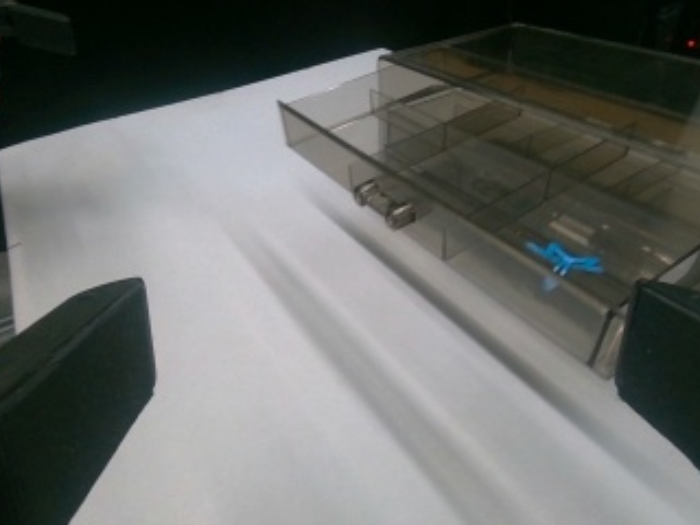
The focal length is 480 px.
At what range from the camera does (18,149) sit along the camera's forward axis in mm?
491

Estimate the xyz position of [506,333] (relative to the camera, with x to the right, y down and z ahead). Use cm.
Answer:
(8.6, 3.9, 26.7)

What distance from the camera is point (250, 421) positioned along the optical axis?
0.231 metres

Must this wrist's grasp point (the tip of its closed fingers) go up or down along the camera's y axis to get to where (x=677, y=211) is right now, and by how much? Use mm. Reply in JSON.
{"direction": "up", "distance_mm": 29}

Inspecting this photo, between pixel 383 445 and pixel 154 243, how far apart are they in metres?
0.227

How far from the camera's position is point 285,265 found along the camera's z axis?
0.321 metres

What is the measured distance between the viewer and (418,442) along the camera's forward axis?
0.220 meters

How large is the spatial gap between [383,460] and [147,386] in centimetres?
15.4

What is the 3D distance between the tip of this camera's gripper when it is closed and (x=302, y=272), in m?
0.205

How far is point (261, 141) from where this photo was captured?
47.3 centimetres

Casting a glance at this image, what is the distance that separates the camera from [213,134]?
0.492 metres

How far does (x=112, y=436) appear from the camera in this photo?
73 millimetres

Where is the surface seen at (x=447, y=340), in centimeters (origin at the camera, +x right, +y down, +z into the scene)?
(5.4, 4.3, 26.6)

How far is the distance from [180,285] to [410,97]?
19.4 centimetres

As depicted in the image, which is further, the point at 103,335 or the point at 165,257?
the point at 165,257

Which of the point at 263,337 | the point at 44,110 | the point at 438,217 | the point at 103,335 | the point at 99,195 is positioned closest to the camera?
the point at 103,335

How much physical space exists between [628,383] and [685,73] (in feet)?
0.898

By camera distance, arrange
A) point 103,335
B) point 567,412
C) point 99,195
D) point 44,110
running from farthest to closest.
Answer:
point 44,110 → point 99,195 → point 567,412 → point 103,335

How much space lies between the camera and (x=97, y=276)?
321 mm

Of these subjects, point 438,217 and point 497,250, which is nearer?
point 497,250

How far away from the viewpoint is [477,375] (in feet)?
0.808

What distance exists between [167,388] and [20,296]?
0.145 metres

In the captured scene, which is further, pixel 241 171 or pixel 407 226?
pixel 241 171

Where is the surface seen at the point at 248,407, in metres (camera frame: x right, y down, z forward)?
(-0.051, 0.073, 0.237)

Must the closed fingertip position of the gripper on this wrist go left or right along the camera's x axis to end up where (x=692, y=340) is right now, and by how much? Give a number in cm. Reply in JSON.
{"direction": "right", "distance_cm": 4.9}

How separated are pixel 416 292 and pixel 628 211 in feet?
0.399

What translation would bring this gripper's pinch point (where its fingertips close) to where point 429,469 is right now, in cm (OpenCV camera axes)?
(3.0, 8.4, 9.7)
